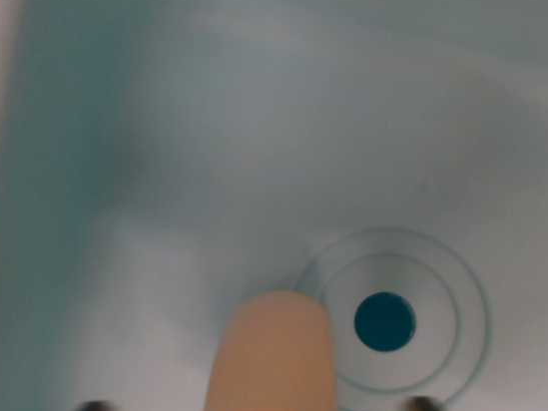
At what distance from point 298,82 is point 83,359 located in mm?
105

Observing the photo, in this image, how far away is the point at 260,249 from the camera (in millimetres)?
182

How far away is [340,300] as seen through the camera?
0.602 ft

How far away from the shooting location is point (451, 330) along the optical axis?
0.183 metres

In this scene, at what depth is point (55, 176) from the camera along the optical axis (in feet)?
0.497

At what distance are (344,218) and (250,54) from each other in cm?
5.5

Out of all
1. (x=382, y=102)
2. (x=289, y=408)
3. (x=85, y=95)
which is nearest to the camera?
(x=289, y=408)

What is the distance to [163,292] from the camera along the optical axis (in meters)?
0.183

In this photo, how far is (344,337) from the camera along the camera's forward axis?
18.5cm

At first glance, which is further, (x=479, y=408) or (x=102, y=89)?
(x=479, y=408)

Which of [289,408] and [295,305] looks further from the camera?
[295,305]

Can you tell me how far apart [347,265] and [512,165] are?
0.055 m

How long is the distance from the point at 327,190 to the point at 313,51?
0.040 meters

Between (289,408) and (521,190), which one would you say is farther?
(521,190)

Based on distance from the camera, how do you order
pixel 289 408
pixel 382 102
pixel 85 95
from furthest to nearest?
1. pixel 382 102
2. pixel 85 95
3. pixel 289 408

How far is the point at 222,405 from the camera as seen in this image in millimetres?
120

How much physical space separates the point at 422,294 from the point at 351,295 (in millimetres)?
21

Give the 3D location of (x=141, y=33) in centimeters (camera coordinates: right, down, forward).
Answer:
(-3.6, -4.6, 16.5)

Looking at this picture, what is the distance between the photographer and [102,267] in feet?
0.591

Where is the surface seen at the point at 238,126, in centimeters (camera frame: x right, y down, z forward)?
(-1.1, -2.3, 17.8)

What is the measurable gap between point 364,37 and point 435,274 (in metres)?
0.072

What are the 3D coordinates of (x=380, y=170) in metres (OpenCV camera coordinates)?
(0.031, -0.010, 0.179)

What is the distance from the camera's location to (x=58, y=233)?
0.526 feet
